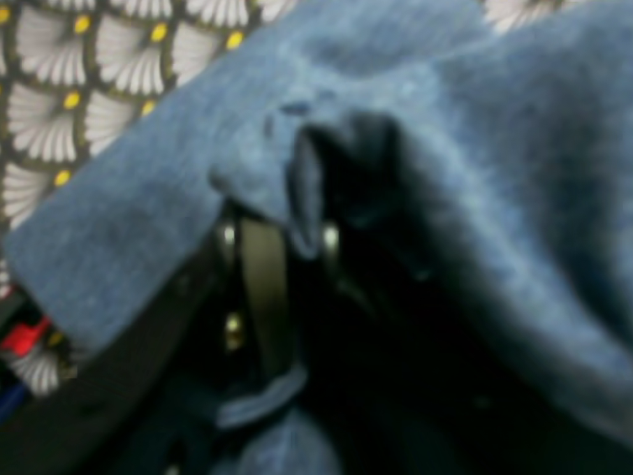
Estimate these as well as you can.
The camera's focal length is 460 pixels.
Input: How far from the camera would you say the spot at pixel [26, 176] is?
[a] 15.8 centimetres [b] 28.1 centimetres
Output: [a]
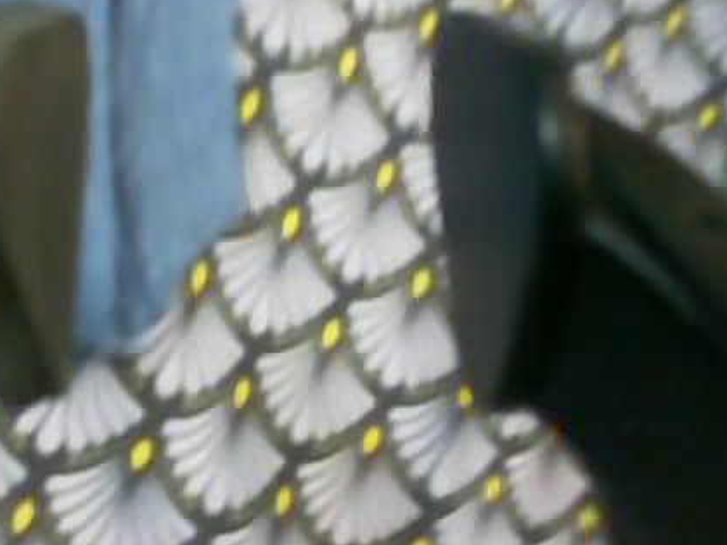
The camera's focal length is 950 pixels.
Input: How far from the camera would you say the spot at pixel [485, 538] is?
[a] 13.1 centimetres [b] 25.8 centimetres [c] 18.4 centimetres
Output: [b]
